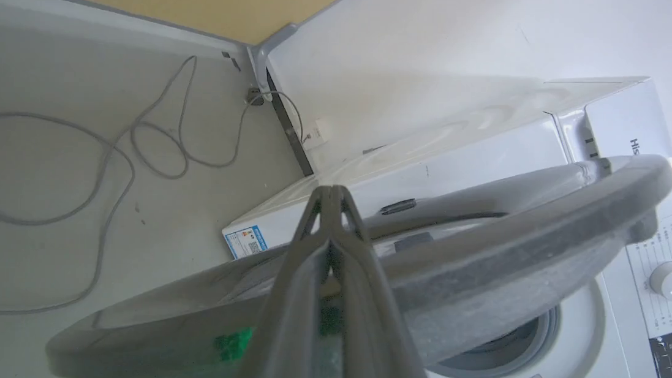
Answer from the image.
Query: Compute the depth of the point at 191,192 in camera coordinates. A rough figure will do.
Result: Approximately 736 millimetres.
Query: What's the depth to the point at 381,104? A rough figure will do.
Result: Approximately 1054 millimetres.
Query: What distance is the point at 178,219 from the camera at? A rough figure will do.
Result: Approximately 688 millimetres.
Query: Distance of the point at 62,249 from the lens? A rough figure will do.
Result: Approximately 490 millimetres.
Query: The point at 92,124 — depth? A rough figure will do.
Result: Approximately 584 millimetres.
